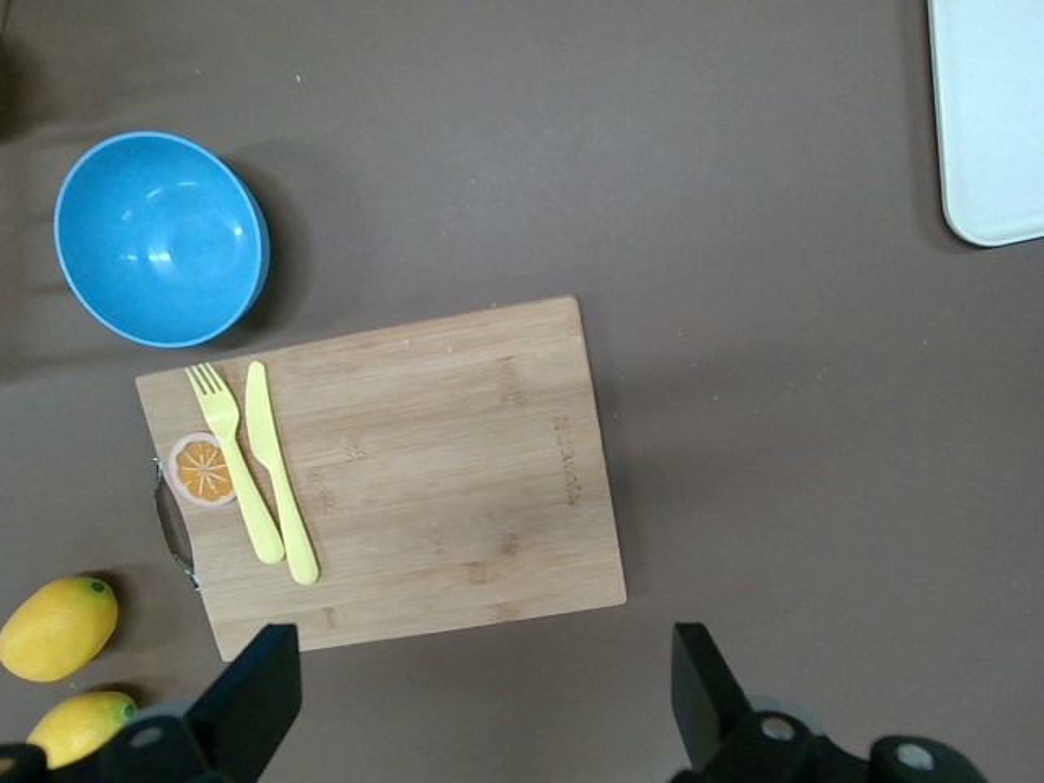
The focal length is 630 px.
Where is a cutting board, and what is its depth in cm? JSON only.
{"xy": [441, 439], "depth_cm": 46.0}
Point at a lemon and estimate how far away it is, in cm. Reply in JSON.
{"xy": [62, 627], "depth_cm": 46.2}
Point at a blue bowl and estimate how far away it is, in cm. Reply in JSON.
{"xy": [160, 235], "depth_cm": 43.6}
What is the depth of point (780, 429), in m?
0.466
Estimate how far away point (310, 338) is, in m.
0.464
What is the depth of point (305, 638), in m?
0.499
